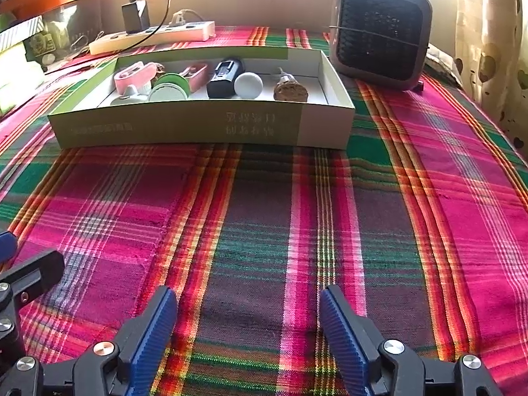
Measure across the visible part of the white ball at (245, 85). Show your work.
True size ≈ 2.7 cm
Edges: (233, 85), (263, 85)
Size in pixels = 263 − 233 = 30 px
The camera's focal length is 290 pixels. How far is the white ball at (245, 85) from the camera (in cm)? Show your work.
Depth = focal length × true size ÷ size in pixels = 290 × 2.7 ÷ 30 = 26.1 cm
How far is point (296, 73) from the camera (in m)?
0.288
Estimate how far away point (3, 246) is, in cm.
12.9
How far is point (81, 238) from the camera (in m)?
0.149
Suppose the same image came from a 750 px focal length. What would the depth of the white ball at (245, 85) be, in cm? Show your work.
Depth = focal length × true size ÷ size in pixels = 750 × 2.7 ÷ 30 = 67.5 cm
